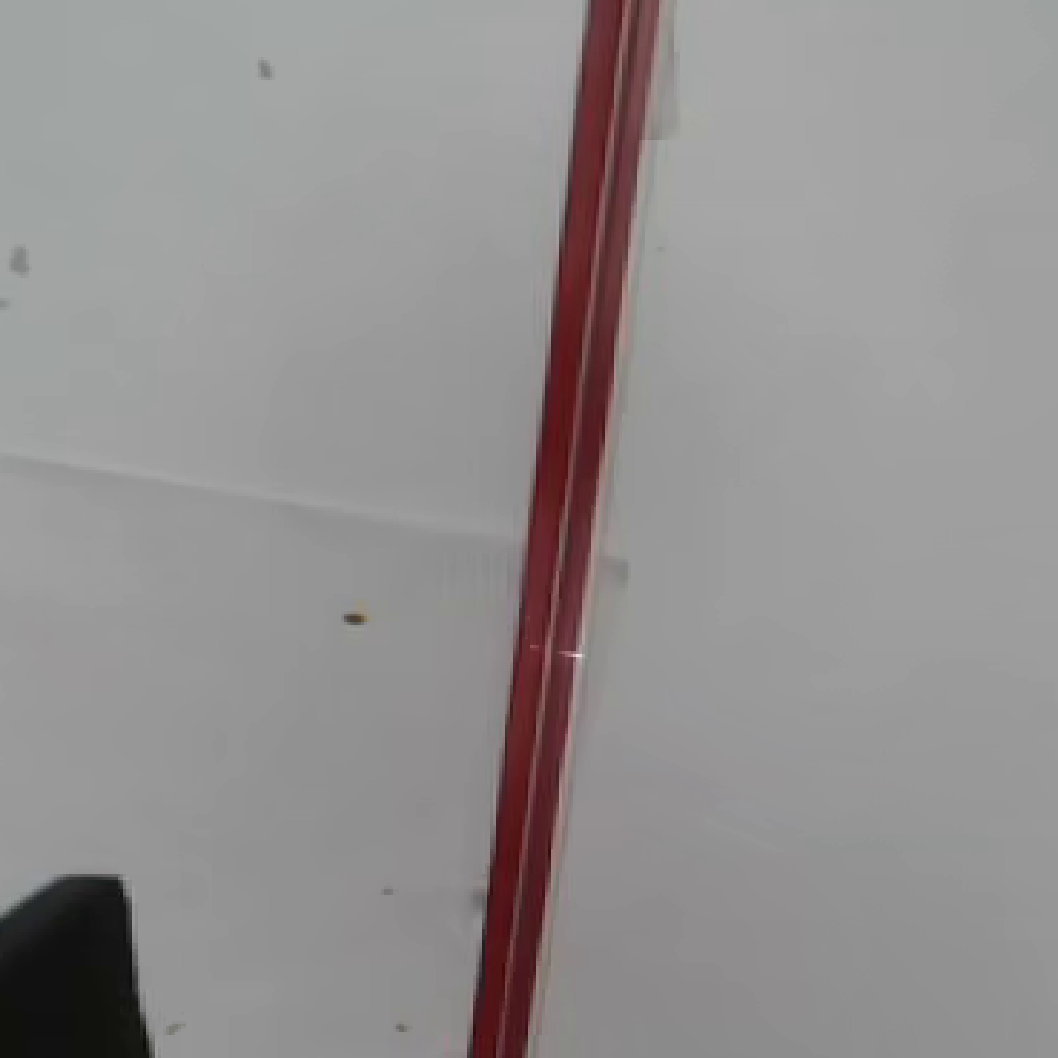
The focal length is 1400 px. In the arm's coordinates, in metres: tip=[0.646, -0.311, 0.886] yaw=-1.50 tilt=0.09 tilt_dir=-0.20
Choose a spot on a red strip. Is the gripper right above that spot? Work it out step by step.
Red strip: pixel (569, 531)
Where the gripper would land: (606, 599)
Offset right in the picture ≈ -0.006 m
Offset up in the picture ≈ 0.011 m
Picture right, in the arm's axes = (cos(yaw), sin(yaw)) = (cos(-1.50), sin(-1.50)) = (0.071, -0.997)
Picture up, in the arm's axes = (-sin(yaw), cos(yaw)) = (0.997, 0.071)
Move = offset right · picture right + offset up · picture up = -0.006 · (0.071, -0.997) + 0.011 · (0.997, 0.071) = (0.011, 0.007) m
Target = tip + move = (0.646, -0.311) + (0.011, 0.007) = (0.657, -0.304) m
Distance to move = √(0.011² + 0.007²) = 0.013 m
Lined up (within 0.02 m)? 0.013 < 0.02, so yes
